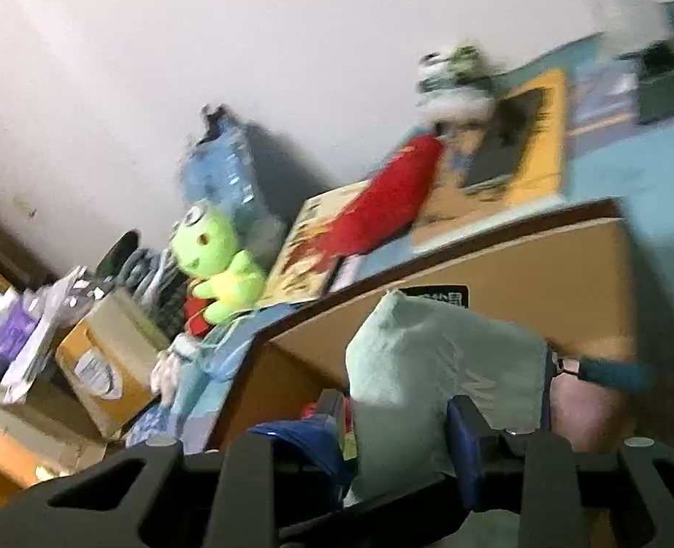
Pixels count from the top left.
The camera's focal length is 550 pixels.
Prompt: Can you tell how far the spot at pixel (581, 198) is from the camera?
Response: 43.1 centimeters

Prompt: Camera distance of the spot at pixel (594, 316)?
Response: 31.0 centimeters

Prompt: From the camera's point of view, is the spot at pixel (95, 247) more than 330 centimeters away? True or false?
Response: False

